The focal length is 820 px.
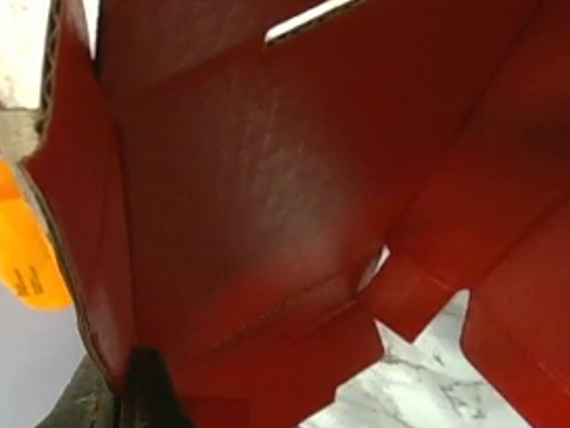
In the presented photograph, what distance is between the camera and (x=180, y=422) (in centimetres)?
10.2

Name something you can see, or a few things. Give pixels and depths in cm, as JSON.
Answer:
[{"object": "red panels", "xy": [429, 145], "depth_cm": 16.6}]

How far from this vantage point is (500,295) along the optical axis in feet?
0.64

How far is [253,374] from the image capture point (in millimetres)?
228

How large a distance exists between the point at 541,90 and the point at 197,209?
0.215ft

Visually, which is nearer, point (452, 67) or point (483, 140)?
point (452, 67)

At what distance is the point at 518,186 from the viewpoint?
0.553 feet

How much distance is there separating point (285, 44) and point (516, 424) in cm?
17.9

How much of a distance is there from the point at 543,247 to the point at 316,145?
0.216 ft

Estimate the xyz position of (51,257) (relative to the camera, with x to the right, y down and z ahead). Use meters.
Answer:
(-0.170, 0.032, 0.578)

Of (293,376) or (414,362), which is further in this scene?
(414,362)

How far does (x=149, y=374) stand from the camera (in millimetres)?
122

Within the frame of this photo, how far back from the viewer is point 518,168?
166mm

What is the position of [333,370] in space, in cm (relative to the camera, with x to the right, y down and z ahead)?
(1.4, 4.6, 24.5)

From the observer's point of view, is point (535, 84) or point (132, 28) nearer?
point (132, 28)

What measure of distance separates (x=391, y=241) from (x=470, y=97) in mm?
58

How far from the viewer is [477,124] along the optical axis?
166mm

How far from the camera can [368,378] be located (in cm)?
32.3
